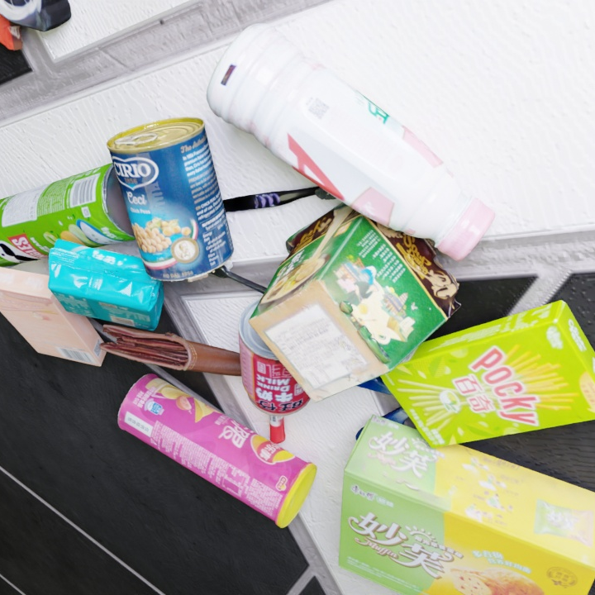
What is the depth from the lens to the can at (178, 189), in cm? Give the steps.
Edges: (152, 122), (194, 280)
Physical size parallel to the image plane ≈ 12.8 cm
Apparent size = √((194 − 152)² + (280 − 122)²) = 163 px
Focal length ≈ 760 px
Depth = focal length × physical size ÷ apparent size = 760 × 12.8 ÷ 163 = 59.7 cm
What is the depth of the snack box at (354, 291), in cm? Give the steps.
Edges: (279, 361), (424, 240)
Physical size parallel to the image plane ≈ 13.5 cm
Apparent size = √((424 − 279)² + (361 − 240)²) = 189 px
Depth = focal length × physical size ÷ apparent size = 760 × 13.5 ÷ 189 = 54.3 cm
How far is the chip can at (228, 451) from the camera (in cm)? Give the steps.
Edges: (124, 398), (304, 501)
Physical size parallel to the image plane ≈ 21.9 cm
Apparent size = √((304 − 124)² + (501 − 398)²) = 207 px
Depth = focal length × physical size ÷ apparent size = 760 × 21.9 ÷ 207 = 80.4 cm
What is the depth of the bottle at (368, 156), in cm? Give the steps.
Edges: (221, 56), (481, 238)
Physical size parallel to the image plane ≈ 20.5 cm
Apparent size = √((481 − 221)² + (238 − 56)²) = 317 px
Depth = focal length × physical size ÷ apparent size = 760 × 20.5 ÷ 317 = 49.1 cm
